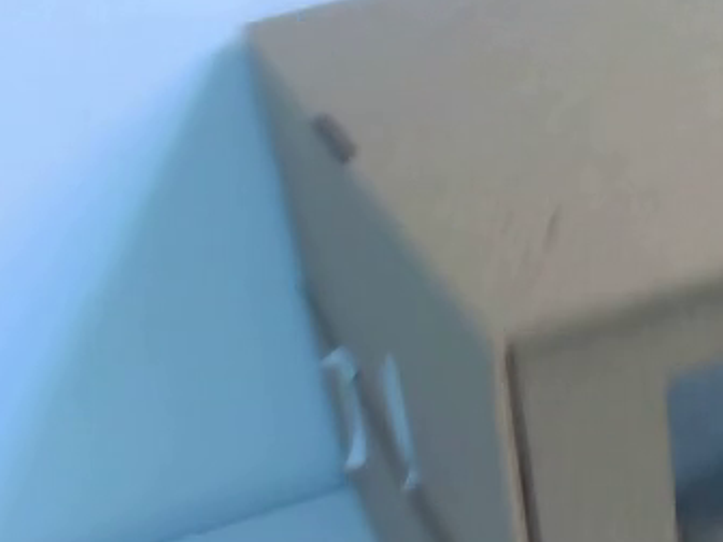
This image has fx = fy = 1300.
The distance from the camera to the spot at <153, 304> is 27.6 inches.
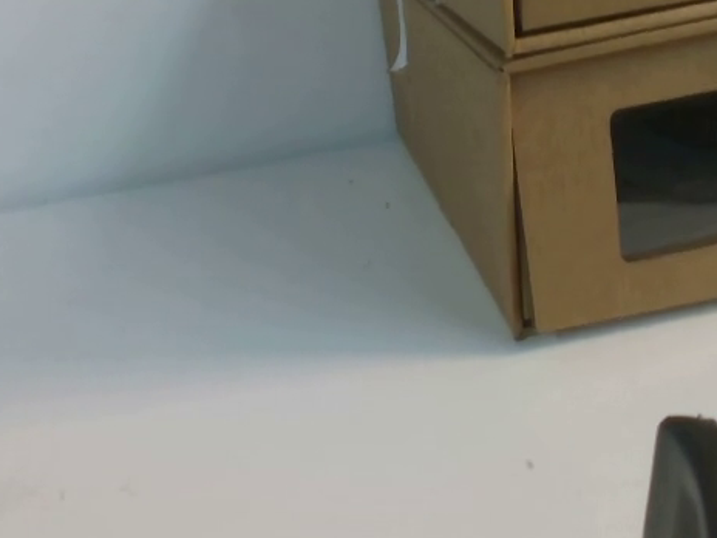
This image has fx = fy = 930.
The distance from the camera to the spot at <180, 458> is 16.3 inches.
